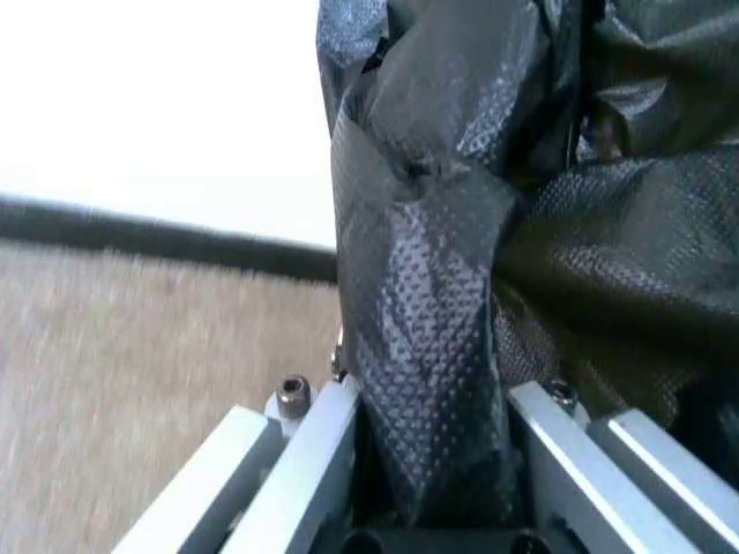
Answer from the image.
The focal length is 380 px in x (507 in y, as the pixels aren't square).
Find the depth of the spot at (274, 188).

approx. 42.4 cm

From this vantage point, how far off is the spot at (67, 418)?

approx. 36.9 cm

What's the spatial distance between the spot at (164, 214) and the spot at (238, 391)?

approx. 17.4 cm

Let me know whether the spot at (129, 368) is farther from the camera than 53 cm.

no

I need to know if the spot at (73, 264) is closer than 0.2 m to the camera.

no

